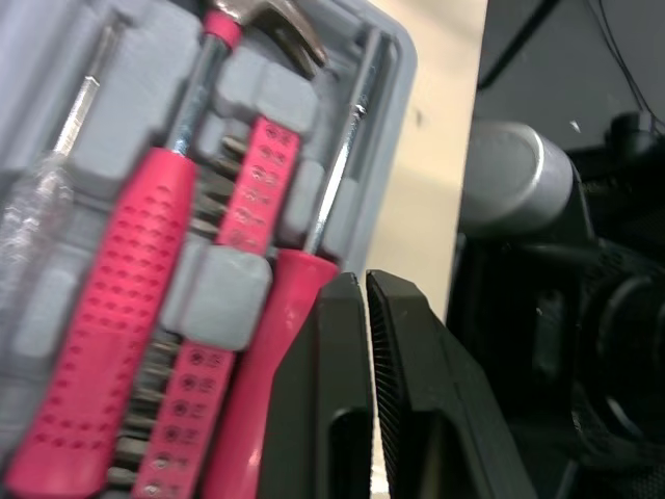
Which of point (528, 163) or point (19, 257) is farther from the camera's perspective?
point (528, 163)

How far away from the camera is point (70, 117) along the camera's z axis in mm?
123

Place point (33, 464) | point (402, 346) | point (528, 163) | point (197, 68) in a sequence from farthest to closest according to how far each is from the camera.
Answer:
1. point (528, 163)
2. point (197, 68)
3. point (33, 464)
4. point (402, 346)

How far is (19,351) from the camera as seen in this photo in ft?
0.384

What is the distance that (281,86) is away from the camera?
14.9 centimetres

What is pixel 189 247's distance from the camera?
0.441 ft

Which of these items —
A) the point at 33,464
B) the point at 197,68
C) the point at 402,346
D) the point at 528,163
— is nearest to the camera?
the point at 402,346

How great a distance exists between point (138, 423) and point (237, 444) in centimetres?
3.1

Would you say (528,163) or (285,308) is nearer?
(285,308)

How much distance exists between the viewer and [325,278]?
0.144 metres

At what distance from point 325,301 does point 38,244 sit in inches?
3.74

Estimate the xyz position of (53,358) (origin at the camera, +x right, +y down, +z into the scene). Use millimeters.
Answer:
(-82, 31, 120)

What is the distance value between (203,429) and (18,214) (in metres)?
0.083

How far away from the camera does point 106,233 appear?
4.88 inches

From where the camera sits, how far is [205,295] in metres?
0.131

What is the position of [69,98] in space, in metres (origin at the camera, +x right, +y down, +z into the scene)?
(-0.079, -0.047, 0.123)

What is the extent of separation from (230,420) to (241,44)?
13.1 centimetres

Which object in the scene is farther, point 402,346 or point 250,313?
point 250,313

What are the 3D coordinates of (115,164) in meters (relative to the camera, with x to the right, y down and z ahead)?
(-0.067, -0.027, 0.127)

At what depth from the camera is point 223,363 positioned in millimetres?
132

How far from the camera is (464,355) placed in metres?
0.068

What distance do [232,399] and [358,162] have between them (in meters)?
0.096

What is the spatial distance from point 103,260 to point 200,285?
29 millimetres
